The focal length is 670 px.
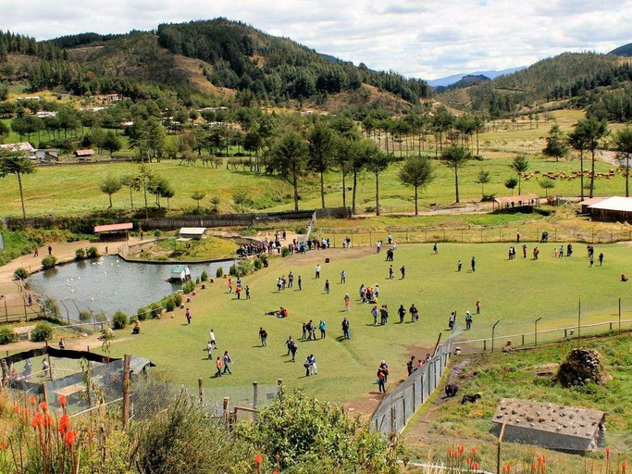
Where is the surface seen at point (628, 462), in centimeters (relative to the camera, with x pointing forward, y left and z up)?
(1792, -843, -607)

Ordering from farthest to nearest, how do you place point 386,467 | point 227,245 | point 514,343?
point 227,245
point 514,343
point 386,467

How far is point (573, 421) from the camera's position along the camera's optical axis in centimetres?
2084

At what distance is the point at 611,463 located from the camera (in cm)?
1769

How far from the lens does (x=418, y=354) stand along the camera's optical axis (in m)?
32.3

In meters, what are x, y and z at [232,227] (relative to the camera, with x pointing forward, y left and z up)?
(71.56, 8.93, 1.04)

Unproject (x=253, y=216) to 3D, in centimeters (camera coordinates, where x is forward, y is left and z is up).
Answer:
(7273, 686, 227)

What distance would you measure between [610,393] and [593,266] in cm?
2242

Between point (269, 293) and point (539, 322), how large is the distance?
17706 mm

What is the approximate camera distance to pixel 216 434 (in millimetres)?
12973

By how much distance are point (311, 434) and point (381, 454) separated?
1.49 metres

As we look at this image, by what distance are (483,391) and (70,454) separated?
820 inches

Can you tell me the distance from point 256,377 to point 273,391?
4.22 meters

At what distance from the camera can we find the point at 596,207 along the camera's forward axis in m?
66.9

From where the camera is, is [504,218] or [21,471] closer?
[21,471]

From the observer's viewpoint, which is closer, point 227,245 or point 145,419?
point 145,419

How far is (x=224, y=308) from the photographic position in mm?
41943

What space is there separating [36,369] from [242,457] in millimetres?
18630

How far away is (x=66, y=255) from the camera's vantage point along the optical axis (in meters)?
63.1

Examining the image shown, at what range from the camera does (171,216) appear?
76.3 meters

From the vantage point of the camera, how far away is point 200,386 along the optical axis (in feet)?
58.9

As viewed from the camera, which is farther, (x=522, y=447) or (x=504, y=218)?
(x=504, y=218)

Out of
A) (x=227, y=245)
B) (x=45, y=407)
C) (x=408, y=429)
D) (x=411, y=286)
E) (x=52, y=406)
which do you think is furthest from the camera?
(x=227, y=245)
